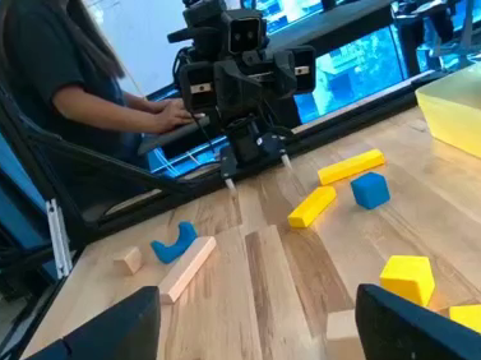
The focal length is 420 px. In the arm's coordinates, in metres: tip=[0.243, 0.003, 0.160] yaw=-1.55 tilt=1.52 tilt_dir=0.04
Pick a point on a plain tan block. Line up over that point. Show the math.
Plain tan block: pixel (345, 346)
Where the gripper would land: below the picture
Offset right in the picture ≈ 0.017 m
Offset up in the picture ≈ 0.146 m
Picture right, in the arm's axes = (cos(yaw), sin(yaw)) = (cos(-1.55), sin(-1.55)) = (0.021, -1.000)
Picture up, in the arm's axes = (-sin(yaw), cos(yaw)) = (1.000, 0.021)
Move = offset right × picture right + offset up × picture up = 0.017 × (0.021, -1.000) + 0.146 × (1.000, 0.021) = (0.146, -0.014) m
New position = tip + move = (0.243, 0.003) + (0.146, -0.014) = (0.389, -0.011) m
Distance to move = √(0.146² + (-0.014)²) = 0.147 m
Lined up to begin with (within 0.02 m)? 0.147 ≥ 0.02, so no
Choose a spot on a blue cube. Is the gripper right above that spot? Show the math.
Blue cube: pixel (370, 189)
Where the gripper would land: below the picture
Offset right in the picture ≈ 0.110 m
Offset up in the picture ≈ 0.364 m
Picture right, in the arm's axes = (cos(yaw), sin(yaw)) = (cos(-1.55), sin(-1.55)) = (0.021, -1.000)
Picture up, in the arm's axes = (-sin(yaw), cos(yaw)) = (1.000, 0.021)
Move = offset right × picture right + offset up × picture up = 0.110 × (0.021, -1.000) + 0.364 × (1.000, 0.021) = (0.366, -0.102) m
New position = tip + move = (0.243, 0.003) + (0.366, -0.102) = (0.609, -0.099) m
Distance to move = √(0.366² + (-0.102)²) = 0.380 m
Lined up (within 0.02 m)? 0.380 ≥ 0.02, so no
